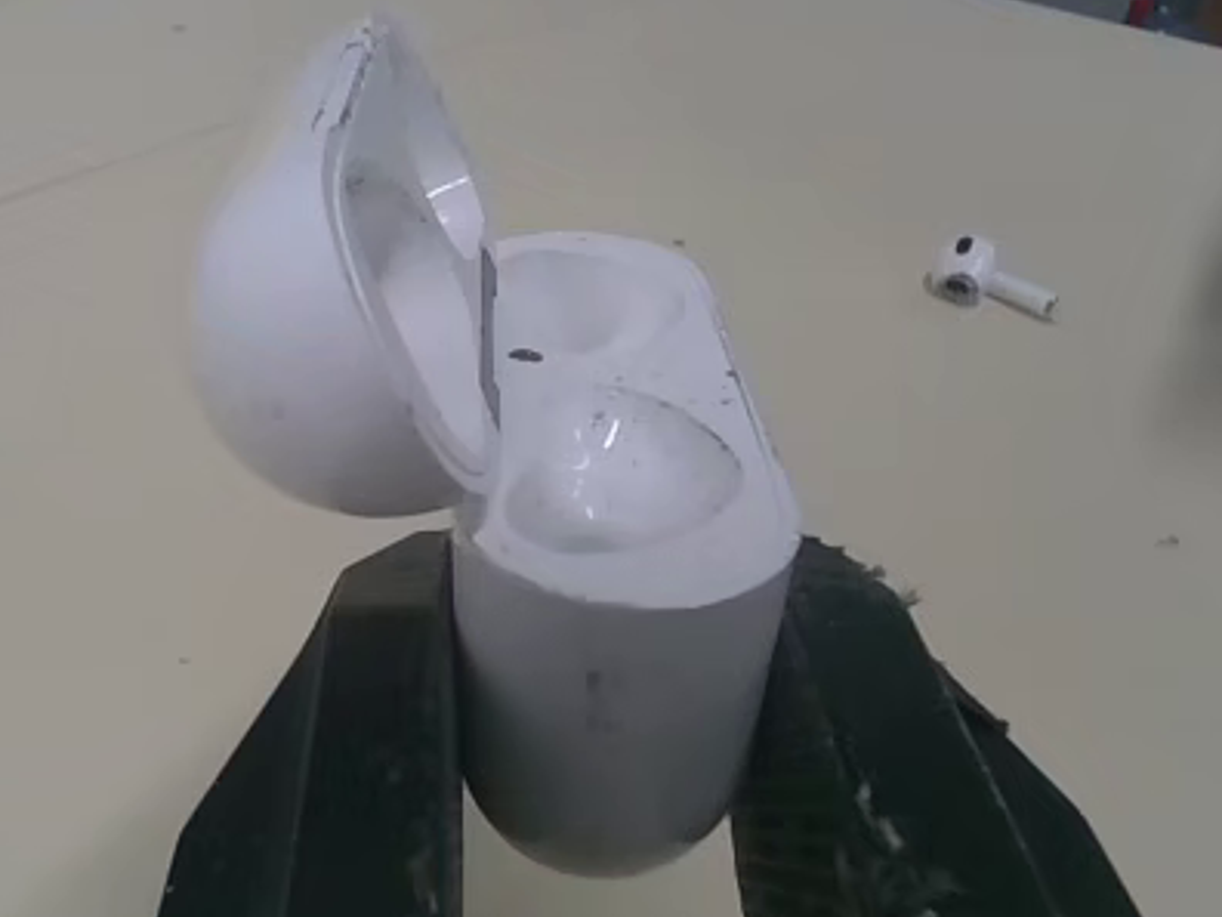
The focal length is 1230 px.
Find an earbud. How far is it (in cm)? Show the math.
Pixel: (964, 276)
Edge pixels: (940, 256), (1053, 313)
Span in pixels = sqrt((1053 - 940)**2 + (313 - 256)**2) = 127 px
Physical span ~ 3.0 cm
Depth = focal length * physical span / span in pixels = 1230 * 3.0 / 127 = 29.1 cm
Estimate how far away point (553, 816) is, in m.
0.077
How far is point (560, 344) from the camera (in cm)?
8.4
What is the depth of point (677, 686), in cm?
7.0
